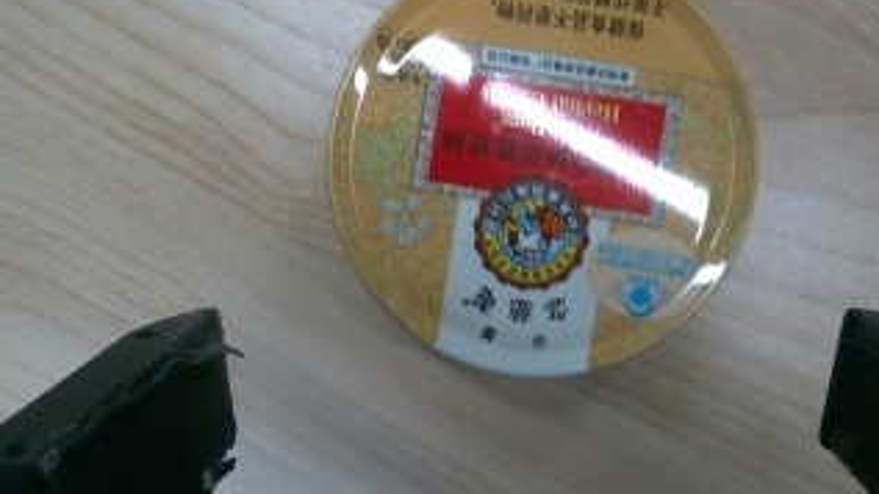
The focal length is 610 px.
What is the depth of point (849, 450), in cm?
7.9
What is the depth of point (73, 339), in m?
0.123
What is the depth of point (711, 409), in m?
0.122
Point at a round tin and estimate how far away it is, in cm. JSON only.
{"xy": [544, 148], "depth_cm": 9.7}
